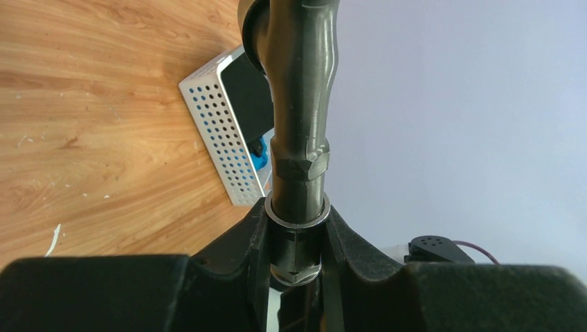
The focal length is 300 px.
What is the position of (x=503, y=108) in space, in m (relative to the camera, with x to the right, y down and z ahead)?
(0.481, -0.143, 0.695)

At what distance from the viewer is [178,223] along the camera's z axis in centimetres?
46.6

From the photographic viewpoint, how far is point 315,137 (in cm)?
9.1

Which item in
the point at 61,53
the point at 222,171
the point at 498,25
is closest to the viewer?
the point at 61,53

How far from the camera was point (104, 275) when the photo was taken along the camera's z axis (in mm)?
33

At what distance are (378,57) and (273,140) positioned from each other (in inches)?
29.21

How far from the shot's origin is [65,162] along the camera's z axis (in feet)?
1.01

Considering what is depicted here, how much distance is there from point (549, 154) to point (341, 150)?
19.10 inches

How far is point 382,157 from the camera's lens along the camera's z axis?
79.5 centimetres

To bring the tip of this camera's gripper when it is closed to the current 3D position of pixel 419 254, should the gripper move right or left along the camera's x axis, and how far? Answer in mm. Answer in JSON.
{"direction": "right", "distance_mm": 186}

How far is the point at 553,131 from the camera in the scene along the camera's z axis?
675 millimetres

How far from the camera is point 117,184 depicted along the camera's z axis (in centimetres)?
36.6

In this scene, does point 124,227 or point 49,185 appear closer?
point 49,185

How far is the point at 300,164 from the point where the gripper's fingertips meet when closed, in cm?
5.9

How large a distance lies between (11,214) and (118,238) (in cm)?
11.4

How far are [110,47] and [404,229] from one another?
75.9cm

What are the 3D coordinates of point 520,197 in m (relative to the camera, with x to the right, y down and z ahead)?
(0.540, 0.069, 0.721)

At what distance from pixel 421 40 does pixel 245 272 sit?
2.607ft

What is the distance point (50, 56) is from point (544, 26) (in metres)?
0.88

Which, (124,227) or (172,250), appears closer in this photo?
(124,227)

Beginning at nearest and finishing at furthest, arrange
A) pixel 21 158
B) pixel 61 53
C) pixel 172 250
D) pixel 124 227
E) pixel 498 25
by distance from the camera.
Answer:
1. pixel 21 158
2. pixel 61 53
3. pixel 124 227
4. pixel 172 250
5. pixel 498 25

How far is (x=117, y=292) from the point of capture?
0.03 metres

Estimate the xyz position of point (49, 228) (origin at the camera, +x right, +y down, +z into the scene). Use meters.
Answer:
(-0.244, 0.058, 0.289)

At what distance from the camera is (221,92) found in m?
0.46

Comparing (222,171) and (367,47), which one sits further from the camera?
(367,47)

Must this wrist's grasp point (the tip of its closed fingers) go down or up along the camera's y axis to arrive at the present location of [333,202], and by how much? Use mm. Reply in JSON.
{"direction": "down", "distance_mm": 77}

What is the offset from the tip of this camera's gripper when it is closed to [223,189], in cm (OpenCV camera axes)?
(-14.9, 2.3, 44.4)
